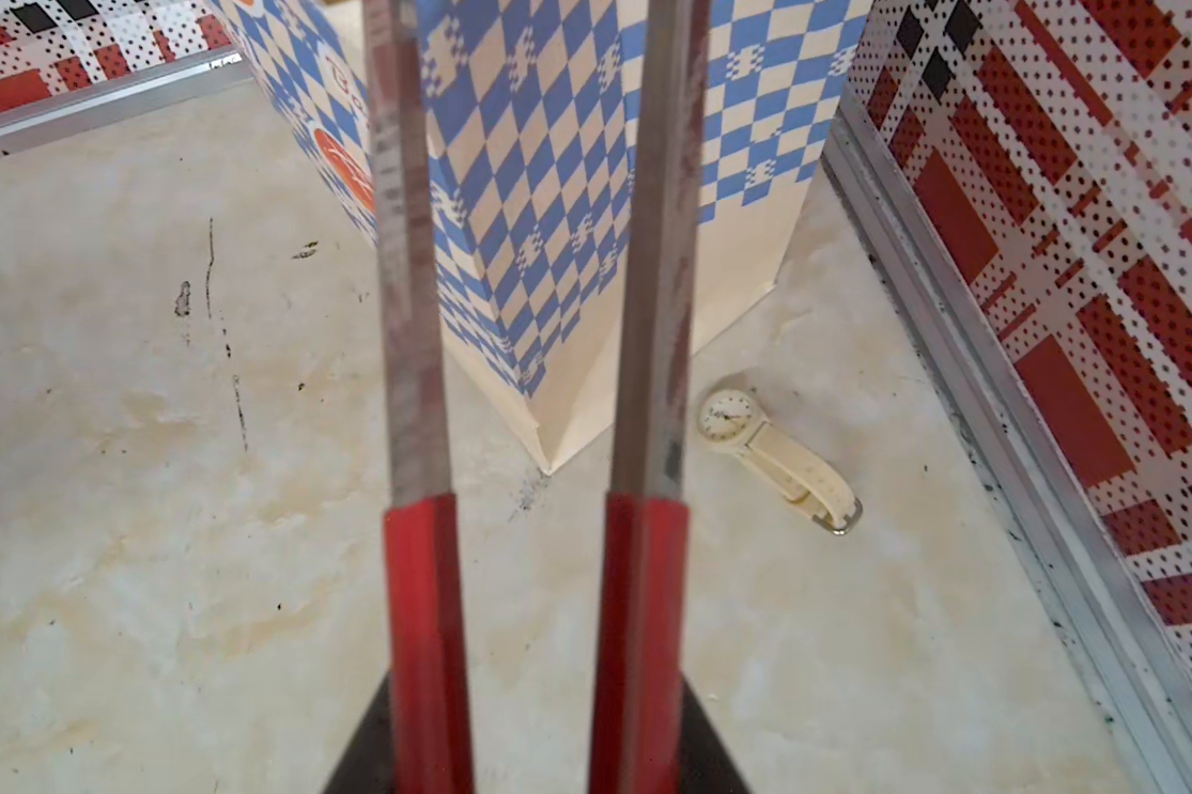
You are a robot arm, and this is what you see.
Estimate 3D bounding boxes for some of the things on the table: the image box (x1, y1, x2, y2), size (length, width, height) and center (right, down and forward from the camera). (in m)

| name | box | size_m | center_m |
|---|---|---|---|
| white object | [696, 389, 862, 534] | [0.077, 0.025, 0.033] | [0.081, 0.021, 0.342] |

